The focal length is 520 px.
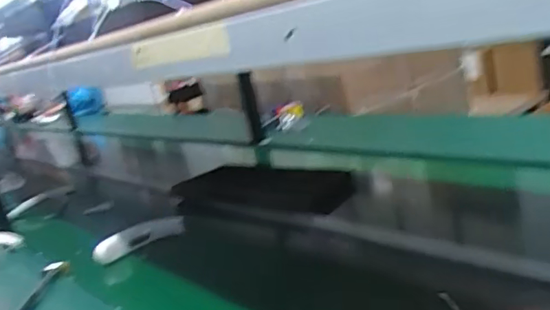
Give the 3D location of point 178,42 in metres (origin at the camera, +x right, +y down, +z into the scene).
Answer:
(-0.087, -0.101, 0.467)

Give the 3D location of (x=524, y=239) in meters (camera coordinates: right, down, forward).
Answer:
(0.513, 0.173, 1.069)

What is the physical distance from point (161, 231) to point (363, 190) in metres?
0.495

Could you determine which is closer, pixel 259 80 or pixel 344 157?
pixel 344 157

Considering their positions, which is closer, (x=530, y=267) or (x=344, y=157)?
(x=530, y=267)

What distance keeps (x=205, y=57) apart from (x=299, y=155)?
4.158 ft

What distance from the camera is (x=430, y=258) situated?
83.8 cm

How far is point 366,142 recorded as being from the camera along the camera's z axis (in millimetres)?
1605

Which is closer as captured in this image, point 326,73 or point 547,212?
point 547,212

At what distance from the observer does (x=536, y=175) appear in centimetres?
113.2

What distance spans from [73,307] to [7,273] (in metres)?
0.379

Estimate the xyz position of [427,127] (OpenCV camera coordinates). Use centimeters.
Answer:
(44.9, -8.2, 153.0)

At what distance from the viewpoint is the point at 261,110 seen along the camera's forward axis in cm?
248.2

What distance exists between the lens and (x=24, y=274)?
1222 mm

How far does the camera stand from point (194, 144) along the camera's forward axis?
95.94 inches

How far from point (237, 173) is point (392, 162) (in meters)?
0.455

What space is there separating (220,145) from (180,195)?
637 mm

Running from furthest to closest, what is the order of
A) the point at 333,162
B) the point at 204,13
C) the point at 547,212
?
the point at 333,162
the point at 547,212
the point at 204,13

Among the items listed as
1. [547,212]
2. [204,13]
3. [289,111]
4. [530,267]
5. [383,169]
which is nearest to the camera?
[204,13]

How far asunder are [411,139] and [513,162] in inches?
13.92

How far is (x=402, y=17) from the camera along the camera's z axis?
0.304 meters

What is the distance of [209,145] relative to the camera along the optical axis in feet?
7.565

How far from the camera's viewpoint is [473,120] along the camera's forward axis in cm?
151.4
